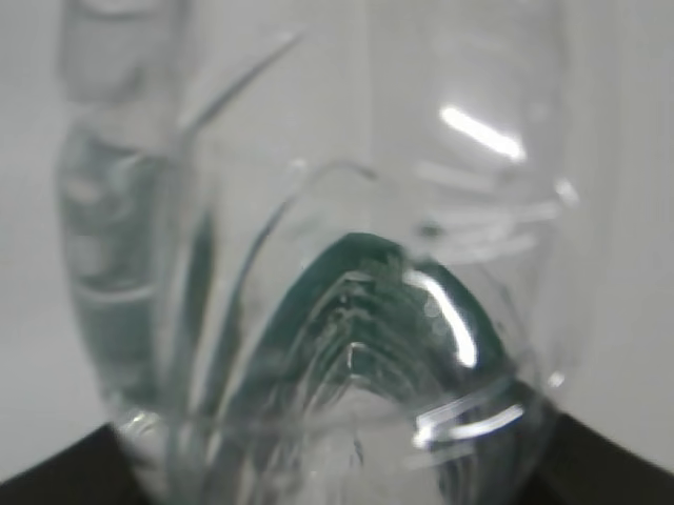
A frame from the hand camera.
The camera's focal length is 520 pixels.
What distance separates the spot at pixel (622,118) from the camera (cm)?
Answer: ~32.5 centimetres
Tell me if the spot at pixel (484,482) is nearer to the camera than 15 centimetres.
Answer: Yep
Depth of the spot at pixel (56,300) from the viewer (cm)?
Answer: ~37.1 centimetres
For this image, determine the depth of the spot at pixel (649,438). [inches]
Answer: ~12.9 inches
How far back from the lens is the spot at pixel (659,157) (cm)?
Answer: ~31.9 centimetres
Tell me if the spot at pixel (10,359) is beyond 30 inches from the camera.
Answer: Nope
